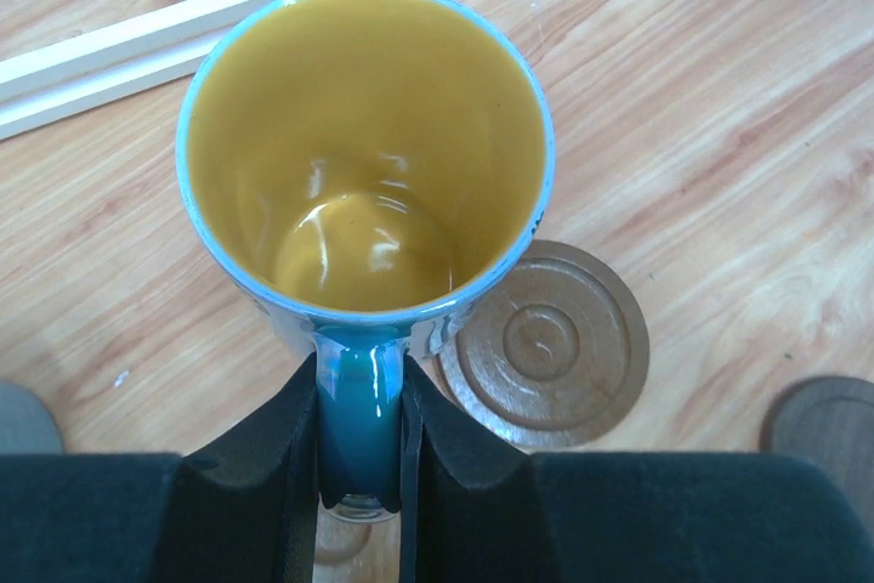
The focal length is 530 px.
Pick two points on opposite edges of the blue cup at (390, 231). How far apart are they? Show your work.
Physical span ~ 7.2 cm
Edges: (251, 297), (553, 155)
Span in pixels = sqrt((553 - 251)**2 + (297 - 155)**2) = 334 px
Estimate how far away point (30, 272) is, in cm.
29.0
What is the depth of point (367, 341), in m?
0.11
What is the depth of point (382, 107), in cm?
15.0
